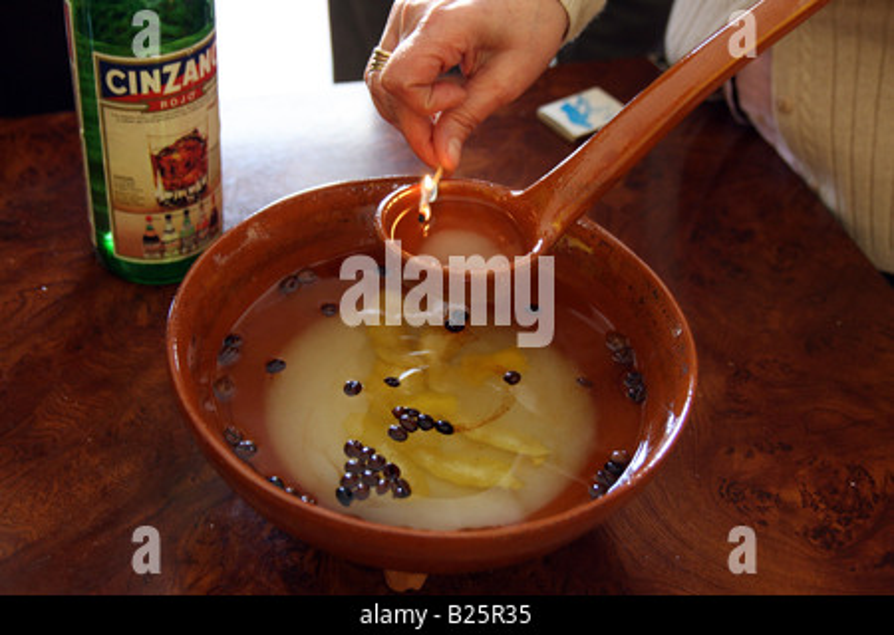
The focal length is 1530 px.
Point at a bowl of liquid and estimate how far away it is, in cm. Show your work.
Pixel: (426, 385)
Endpoints: (167, 350), (684, 421)
Size in the image = √((684 - 167)² + (421 - 350)²) = 522 px
Physical size ≈ 25.6 cm
Depth = focal length · physical size / size in the image = 1530 · 25.6 / 522 = 75.0 cm
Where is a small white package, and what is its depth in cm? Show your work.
Pixel: (581, 114)
Endpoints: (543, 122), (622, 104)
Size in the image = √((622 - 543)² + (122 - 104)²) = 81 px
Physical size ≈ 5.3 cm
Depth = focal length · physical size / size in the image = 1530 · 5.3 / 81 = 100.1 cm
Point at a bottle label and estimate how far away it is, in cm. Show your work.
Pixel: (161, 151)
Endpoints: (157, 56), (163, 260)
Size in the image = √((163 - 157)² + (260 - 56)²) = 204 px
Physical size ≈ 10.6 cm
Depth = focal length · physical size / size in the image = 1530 · 10.6 / 204 = 79.5 cm
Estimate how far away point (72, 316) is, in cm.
82.3
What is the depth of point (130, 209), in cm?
80.8
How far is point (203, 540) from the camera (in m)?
0.722
